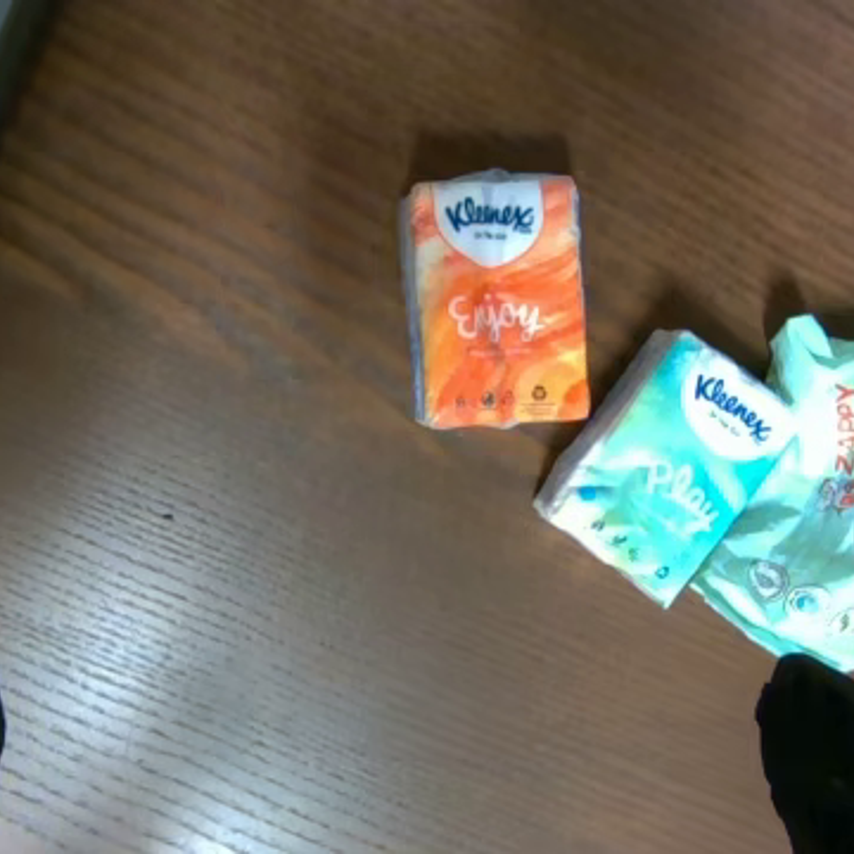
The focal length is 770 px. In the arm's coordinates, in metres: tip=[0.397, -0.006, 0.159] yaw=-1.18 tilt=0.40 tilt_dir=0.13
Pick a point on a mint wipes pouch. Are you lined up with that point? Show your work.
Mint wipes pouch: at (798, 580)
Going straight down, the gripper lands at: (316, 495)
Offset right in the image ≈ 0.154 m
Offset up in the image ≈ -0.025 m
Image right, in the arm's axes = (cos(yaw), sin(yaw)) = (cos(-1.18), sin(-1.18)) = (0.381, -0.925)
Image up, in the arm's axes = (-sin(yaw), cos(yaw)) = (0.925, 0.381)
Move = offset right * image right + offset up * image up = 0.154 * (0.381, -0.925) + (-0.025) * (0.925, 0.381) = (0.036, -0.152) m
New position = tip + move = (0.397, -0.006) + (0.036, -0.152) = (0.433, -0.158) m
Distance to move = sqrt(0.036^2 + (-0.152)^2) = 0.156 m
Lined up (within 0.02 m)? 0.156 >= 0.02, so no
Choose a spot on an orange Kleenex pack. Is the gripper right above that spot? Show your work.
Orange Kleenex pack: at (492, 221)
Going straight down, the gripper lands at: (316, 495)
Offset right in the image ≈ 0.052 m
Offset up in the image ≈ 0.087 m
Image right, in the arm's axes = (cos(yaw), sin(yaw)) = (cos(-1.18), sin(-1.18)) = (0.381, -0.925)
Image up, in the arm's axes = (-sin(yaw), cos(yaw)) = (0.925, 0.381)
Move = offset right * image right + offset up * image up = 0.052 * (0.381, -0.925) + 0.087 * (0.925, 0.381) = (0.100, -0.015) m
New position = tip + move = (0.397, -0.006) + (0.100, -0.015) = (0.497, -0.021) m
Distance to move = sqrt(0.100^2 + (-0.015)^2) = 0.101 m
Lined up (within 0.02 m)? 0.101 >= 0.02, so no
